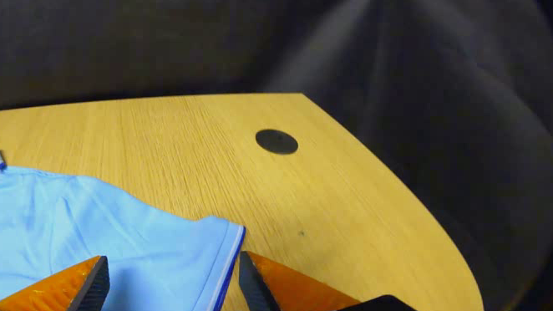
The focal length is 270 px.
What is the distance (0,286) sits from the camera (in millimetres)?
83

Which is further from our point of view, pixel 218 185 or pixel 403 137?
pixel 403 137

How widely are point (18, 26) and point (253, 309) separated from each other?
401 millimetres

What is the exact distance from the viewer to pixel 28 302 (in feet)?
0.181

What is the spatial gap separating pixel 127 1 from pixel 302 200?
0.336 m

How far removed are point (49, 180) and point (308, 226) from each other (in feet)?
0.789

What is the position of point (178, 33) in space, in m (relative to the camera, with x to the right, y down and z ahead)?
(-0.125, -0.196, 0.321)

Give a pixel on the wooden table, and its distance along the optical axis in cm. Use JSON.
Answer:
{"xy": [176, 161], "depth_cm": 25.1}

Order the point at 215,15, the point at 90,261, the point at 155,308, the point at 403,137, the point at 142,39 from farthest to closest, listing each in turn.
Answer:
the point at 403,137 → the point at 215,15 → the point at 142,39 → the point at 155,308 → the point at 90,261

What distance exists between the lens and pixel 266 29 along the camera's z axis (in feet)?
1.336

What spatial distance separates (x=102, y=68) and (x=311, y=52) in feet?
1.273

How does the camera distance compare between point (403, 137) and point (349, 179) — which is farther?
point (403, 137)

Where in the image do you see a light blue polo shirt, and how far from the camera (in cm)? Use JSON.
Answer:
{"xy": [9, 237], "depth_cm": 11.5}

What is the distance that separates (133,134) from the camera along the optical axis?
264 millimetres

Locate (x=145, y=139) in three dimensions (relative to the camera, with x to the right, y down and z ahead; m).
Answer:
(-0.140, -0.020, 0.264)

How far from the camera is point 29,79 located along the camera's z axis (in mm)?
226

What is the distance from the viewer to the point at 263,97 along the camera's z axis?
43.4 centimetres

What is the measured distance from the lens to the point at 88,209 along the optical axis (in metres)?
0.171

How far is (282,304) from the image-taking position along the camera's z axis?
0.313 feet
